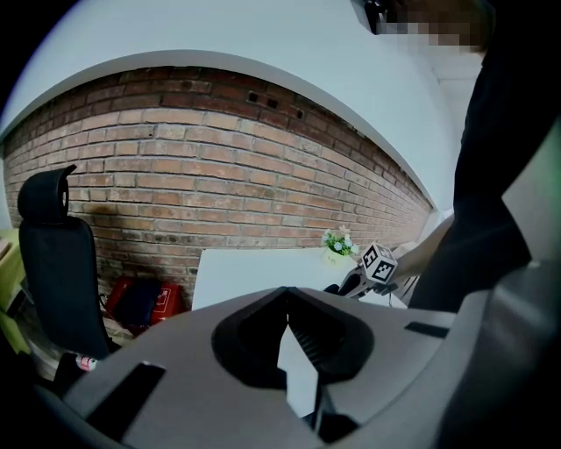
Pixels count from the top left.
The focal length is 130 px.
1. Estimate the distance between the camera and the surface at (x=259, y=145).
A. 252 millimeters
B. 458 millimeters
B
2. How far does the surface at (x=258, y=117) lie from the point of view of this shot?
A. 815 millimeters
B. 208 millimeters
C. 412 millimeters
D. 105 millimeters
C
3. please estimate depth for the surface at (x=208, y=223)
A. 268 millimeters
B. 506 millimeters
B
4. What's the range from the camera to the surface at (x=308, y=104)?
A. 442 millimeters
B. 802 millimeters
A
5. distance camera the surface at (x=241, y=168)
A. 293 millimeters
B. 1224 millimeters
C. 760 millimeters
D. 472 millimeters
D
6. Relative to the camera, is the surface at (x=163, y=170) farther off than the surface at (x=313, y=293)?
A. No
B. Yes
B
7. how far the surface at (x=308, y=104) from the surface at (x=208, y=223)
A. 391 millimeters
B. 653 millimeters
B
